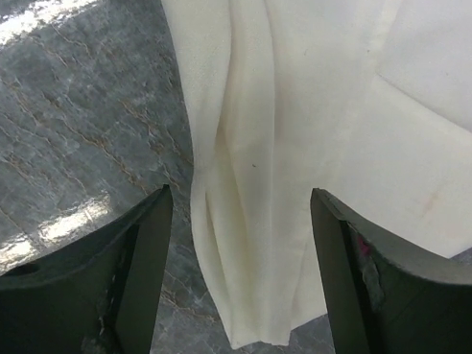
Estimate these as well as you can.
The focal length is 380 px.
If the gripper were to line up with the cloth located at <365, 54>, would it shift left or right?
right

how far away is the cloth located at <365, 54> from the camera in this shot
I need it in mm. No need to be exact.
194

